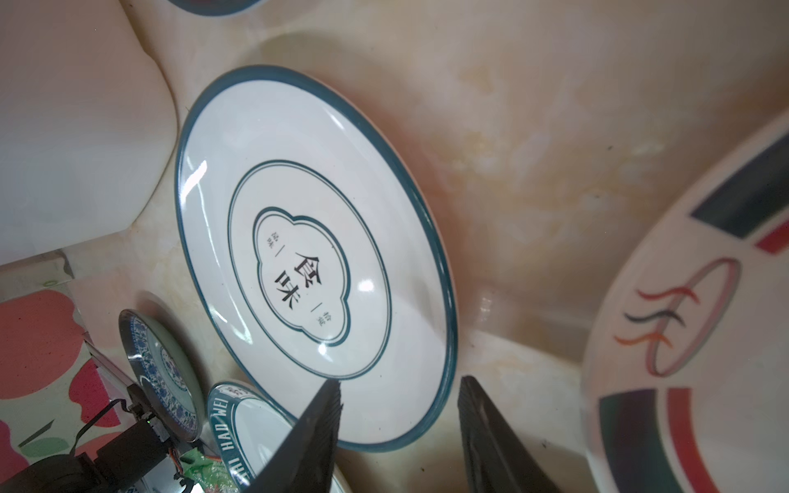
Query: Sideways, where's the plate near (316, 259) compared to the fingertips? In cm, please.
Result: Left: 4.1 cm
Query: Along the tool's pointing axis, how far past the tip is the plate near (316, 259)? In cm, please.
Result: 5.8 cm
